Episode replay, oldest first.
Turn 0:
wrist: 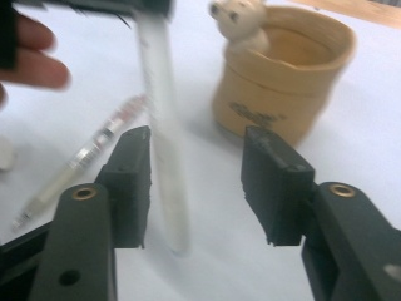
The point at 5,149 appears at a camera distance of 19.8 centimeters.
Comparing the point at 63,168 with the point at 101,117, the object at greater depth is the point at 101,117.
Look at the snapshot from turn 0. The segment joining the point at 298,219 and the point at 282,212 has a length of 0.6 centimeters.
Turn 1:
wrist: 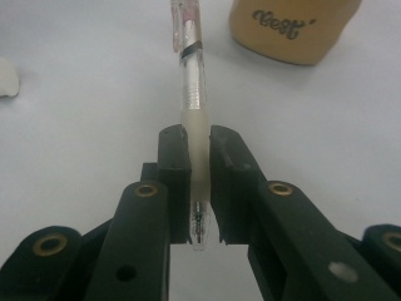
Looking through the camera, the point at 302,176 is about 16.7 centimeters away.
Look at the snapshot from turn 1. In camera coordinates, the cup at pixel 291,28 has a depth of 17.8 centimeters.
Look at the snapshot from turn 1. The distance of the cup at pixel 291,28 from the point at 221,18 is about 7.6 centimeters.
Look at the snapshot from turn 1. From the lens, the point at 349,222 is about 15.4 centimeters away.
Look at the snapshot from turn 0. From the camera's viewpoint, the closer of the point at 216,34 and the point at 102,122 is the point at 102,122.
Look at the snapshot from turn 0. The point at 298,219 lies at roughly 8.3 centimeters from the camera.
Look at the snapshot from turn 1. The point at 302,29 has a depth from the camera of 17.7 centimeters.
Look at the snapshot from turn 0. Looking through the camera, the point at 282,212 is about 8.2 centimeters away.
